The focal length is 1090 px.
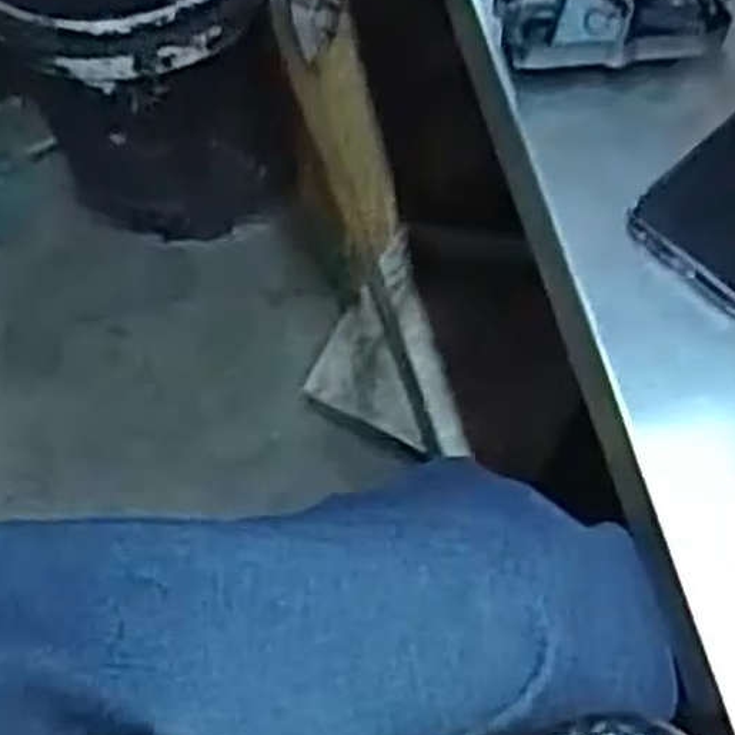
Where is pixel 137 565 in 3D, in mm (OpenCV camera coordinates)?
(-77, 69, 389)

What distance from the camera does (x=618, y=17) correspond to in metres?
0.550

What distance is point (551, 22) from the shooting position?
56.1cm

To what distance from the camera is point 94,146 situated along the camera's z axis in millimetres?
1436

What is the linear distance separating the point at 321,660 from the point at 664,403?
0.200 m

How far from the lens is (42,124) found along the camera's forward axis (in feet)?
4.820

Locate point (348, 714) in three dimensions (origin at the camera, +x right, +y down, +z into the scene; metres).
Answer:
(-0.005, 0.114, 0.353)

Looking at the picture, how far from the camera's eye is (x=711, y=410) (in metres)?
0.465

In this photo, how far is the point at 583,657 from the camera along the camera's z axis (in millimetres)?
360

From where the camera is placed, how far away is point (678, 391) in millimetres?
475

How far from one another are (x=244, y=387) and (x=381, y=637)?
1.007 metres

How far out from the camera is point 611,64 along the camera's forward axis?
1.745 ft

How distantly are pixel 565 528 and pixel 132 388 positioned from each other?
1024 millimetres

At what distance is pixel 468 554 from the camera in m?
0.381

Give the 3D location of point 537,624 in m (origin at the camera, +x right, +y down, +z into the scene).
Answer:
(0.057, 0.087, 0.358)

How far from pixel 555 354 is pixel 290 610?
3.134 ft

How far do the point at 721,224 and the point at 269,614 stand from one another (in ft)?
0.912

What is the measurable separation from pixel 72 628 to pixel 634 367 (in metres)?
0.262
